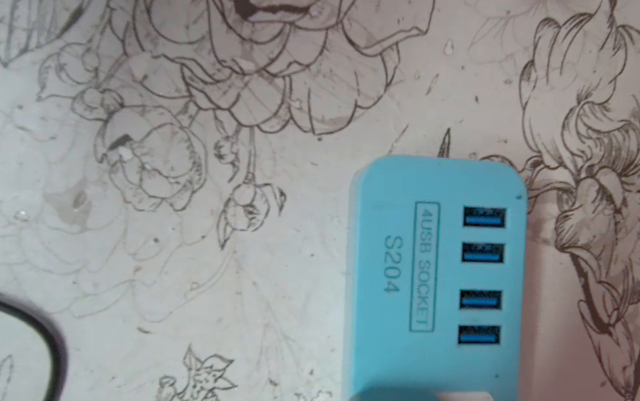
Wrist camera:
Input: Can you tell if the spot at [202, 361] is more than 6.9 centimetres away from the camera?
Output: yes
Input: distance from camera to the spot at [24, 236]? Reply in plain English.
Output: It's about 14.7 centimetres away.
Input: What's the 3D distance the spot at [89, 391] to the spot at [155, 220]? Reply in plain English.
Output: approx 5.2 centimetres
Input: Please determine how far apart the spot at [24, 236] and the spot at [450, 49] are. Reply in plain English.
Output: Around 14.3 centimetres.
